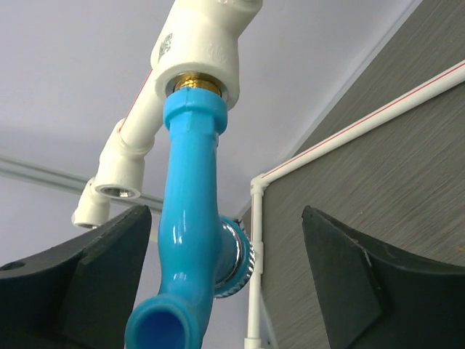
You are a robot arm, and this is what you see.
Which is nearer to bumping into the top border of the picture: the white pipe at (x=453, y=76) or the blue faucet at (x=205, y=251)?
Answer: The white pipe
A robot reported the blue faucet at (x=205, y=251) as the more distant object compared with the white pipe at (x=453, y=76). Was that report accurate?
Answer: No
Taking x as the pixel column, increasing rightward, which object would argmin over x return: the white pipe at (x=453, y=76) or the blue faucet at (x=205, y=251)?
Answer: The blue faucet
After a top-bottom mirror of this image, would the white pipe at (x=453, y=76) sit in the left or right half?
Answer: Right
